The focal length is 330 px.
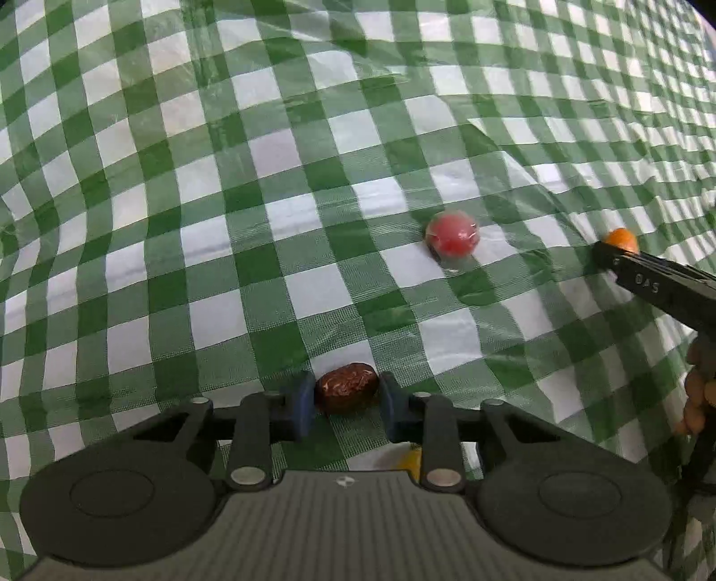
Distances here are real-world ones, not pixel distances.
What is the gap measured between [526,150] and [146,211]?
0.329 m

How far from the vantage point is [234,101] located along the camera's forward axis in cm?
21.4

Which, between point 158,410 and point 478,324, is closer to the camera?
point 158,410

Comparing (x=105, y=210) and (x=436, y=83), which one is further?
(x=436, y=83)

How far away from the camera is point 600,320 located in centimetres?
18.7

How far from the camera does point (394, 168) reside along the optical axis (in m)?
0.228

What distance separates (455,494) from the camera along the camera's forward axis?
0.053 metres

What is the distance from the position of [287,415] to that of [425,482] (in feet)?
0.167

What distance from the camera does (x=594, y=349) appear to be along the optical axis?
0.177 metres

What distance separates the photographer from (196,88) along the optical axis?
0.201 meters

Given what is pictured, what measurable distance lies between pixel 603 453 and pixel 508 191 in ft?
0.726

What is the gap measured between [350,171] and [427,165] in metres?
0.057

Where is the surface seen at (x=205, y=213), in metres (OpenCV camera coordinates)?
(-0.099, -0.058, 0.212)

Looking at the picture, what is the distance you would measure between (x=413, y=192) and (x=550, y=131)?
0.638 feet

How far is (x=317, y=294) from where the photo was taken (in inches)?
7.48

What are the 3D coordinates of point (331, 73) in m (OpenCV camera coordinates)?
(-0.013, -0.178, 0.221)

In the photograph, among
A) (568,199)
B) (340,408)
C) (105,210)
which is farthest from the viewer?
(568,199)

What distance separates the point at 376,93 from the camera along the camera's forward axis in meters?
0.229

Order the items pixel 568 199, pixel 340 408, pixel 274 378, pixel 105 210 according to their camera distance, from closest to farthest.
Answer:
pixel 340 408, pixel 274 378, pixel 105 210, pixel 568 199

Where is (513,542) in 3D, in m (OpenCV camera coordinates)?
(0.026, 0.039, 0.037)

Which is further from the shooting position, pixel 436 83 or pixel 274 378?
pixel 436 83

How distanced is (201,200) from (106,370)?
13.4 cm

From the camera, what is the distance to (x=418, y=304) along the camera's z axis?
18.9cm
